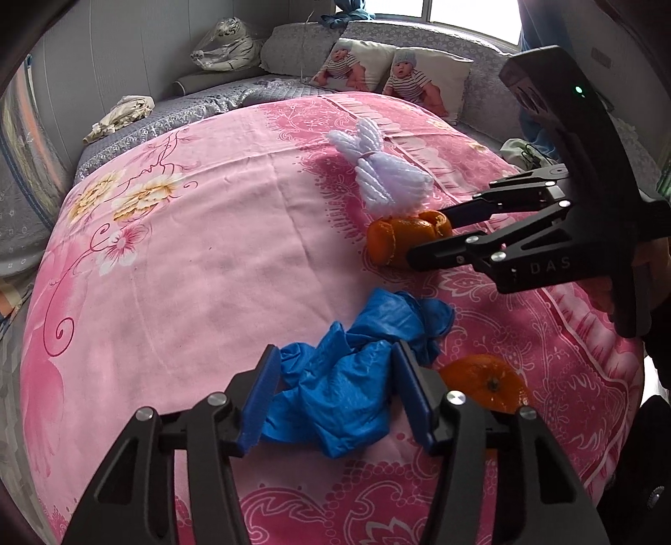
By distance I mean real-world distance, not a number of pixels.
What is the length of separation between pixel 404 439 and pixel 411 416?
0.129 feet

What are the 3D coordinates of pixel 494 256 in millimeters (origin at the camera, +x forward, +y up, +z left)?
(103, 13, -73)

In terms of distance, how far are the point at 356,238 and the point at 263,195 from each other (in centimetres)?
9.5

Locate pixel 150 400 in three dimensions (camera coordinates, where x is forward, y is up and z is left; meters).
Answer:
(0.111, -0.068, 0.108)

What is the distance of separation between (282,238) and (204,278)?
65 mm

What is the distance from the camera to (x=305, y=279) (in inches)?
6.68

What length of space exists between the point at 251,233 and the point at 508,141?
0.96 meters

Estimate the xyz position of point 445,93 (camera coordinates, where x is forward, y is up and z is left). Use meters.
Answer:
(0.802, 0.820, -0.469)

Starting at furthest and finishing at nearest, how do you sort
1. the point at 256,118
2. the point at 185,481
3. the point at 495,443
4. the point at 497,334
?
the point at 256,118 → the point at 497,334 → the point at 185,481 → the point at 495,443

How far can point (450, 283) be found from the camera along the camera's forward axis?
0.17 meters

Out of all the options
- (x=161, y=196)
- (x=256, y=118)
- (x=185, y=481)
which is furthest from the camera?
(x=256, y=118)

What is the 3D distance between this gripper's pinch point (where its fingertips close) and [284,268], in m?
0.07

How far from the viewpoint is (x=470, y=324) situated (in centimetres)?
15.4

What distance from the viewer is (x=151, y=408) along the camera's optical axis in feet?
0.21

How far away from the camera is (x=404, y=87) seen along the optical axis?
874mm

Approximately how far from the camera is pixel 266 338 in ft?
0.47

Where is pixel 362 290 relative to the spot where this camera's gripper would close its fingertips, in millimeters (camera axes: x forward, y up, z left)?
(36, 32, -18)

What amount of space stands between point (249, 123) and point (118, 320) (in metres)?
0.33

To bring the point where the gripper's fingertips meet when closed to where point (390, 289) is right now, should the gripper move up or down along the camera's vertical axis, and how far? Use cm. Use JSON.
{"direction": "up", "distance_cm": 3.2}

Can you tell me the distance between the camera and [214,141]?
28.8cm

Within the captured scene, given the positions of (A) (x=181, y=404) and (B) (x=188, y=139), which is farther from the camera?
(B) (x=188, y=139)

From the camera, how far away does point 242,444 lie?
6.2cm

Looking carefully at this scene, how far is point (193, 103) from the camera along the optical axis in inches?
37.32

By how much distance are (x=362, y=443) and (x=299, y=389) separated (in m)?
0.04

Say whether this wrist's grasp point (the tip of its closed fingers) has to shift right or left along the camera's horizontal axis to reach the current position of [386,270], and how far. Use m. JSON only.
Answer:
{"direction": "right", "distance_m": 0.035}

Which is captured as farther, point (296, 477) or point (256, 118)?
point (256, 118)

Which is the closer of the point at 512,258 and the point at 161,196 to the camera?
the point at 512,258
